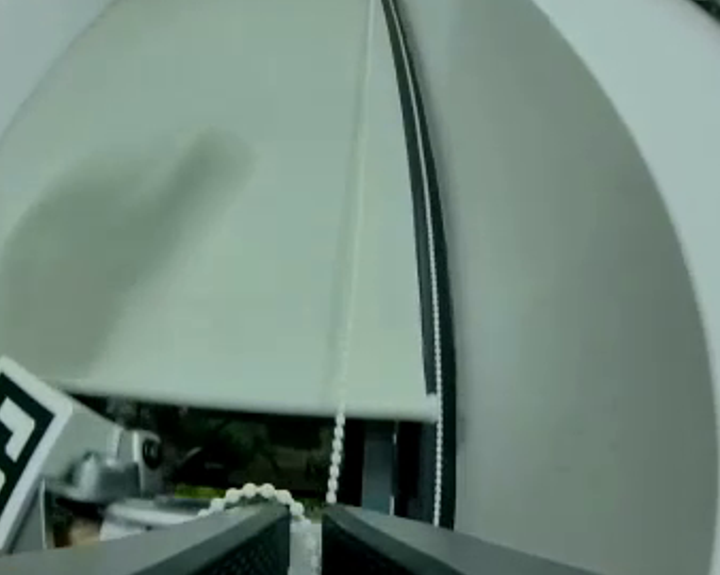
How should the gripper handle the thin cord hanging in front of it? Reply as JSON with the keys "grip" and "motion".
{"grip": "close the fingers firmly around the cord", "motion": "pull slowly and steadily downward without jerking"}

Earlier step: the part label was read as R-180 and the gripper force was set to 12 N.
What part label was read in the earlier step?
R-180

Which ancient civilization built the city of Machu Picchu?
Machu Picchu was built by the Inca, in the fifteenth century.

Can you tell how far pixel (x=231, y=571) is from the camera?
approximately 5.5 cm

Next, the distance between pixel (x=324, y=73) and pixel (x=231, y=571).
approximately 55.5 cm

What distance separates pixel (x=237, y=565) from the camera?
approximately 5.8 cm

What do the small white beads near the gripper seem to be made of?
They seem to be made of plastic.

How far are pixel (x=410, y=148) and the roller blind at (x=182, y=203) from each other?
approximately 27.0 cm

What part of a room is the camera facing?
A window area beside a plain wall

